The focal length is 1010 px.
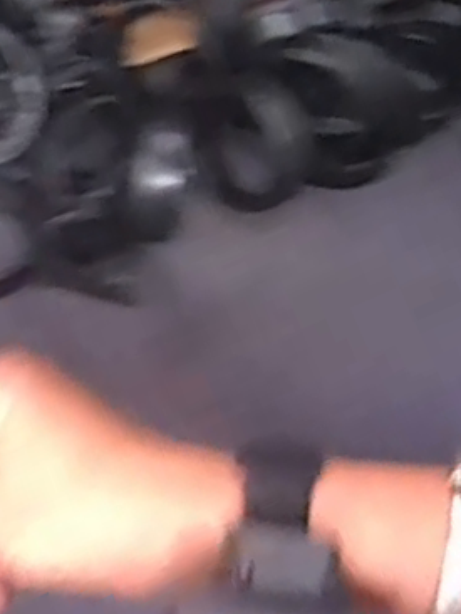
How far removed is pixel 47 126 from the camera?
0.485 meters

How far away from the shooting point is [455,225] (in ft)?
1.676

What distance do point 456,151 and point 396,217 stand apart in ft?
0.223

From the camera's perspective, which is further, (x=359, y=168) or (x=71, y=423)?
(x=359, y=168)

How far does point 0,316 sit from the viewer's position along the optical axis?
1.651 feet

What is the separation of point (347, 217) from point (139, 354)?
0.127 meters

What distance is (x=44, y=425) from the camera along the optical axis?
1.066 ft

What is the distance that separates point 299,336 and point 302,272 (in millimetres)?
32

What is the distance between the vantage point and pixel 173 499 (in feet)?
1.042

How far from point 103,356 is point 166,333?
0.107 feet

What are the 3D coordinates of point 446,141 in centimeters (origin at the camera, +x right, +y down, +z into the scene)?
(12.1, -9.2, 55.4)

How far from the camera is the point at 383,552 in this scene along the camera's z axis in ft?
1.035

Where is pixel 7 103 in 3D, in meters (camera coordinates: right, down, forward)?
(-0.110, -0.101, 0.495)

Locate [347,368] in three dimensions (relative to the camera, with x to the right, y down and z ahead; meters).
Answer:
(0.056, 0.029, 0.484)

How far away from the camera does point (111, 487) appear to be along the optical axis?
320 millimetres

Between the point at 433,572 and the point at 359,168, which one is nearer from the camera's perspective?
the point at 433,572

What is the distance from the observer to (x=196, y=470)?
321 mm

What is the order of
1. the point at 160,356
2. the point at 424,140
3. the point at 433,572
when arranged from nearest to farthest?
the point at 433,572 → the point at 160,356 → the point at 424,140

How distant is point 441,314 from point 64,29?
256mm

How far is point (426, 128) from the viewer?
21.96 inches

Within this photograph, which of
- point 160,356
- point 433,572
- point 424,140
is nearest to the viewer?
point 433,572

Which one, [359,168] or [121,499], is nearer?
[121,499]

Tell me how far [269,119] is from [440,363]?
144 millimetres
